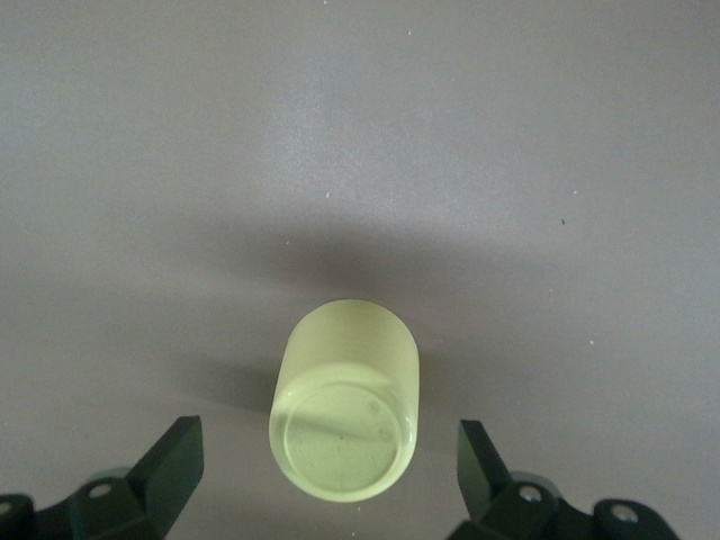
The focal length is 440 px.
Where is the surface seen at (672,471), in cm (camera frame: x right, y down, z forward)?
(17.7, 11.4, 24.6)

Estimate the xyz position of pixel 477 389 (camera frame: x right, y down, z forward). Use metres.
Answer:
(0.064, 0.066, 0.243)

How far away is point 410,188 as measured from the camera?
0.754ft

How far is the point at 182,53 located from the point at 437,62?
0.431 ft

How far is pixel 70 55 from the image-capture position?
22.4 cm

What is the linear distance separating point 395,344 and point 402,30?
158 millimetres

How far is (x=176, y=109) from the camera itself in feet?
0.74

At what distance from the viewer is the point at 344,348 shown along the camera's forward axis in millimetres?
176

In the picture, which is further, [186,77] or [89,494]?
[186,77]

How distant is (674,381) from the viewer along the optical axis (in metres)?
0.24

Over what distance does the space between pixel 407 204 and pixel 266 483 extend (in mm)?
179

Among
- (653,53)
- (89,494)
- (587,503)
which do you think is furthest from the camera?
(587,503)

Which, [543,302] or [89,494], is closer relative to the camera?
[89,494]

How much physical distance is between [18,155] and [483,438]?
26.7cm

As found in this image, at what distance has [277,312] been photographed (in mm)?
239

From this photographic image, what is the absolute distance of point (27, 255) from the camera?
237 mm

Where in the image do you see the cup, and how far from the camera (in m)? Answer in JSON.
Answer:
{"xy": [345, 399], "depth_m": 0.160}

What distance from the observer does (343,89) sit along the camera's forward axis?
0.22 m
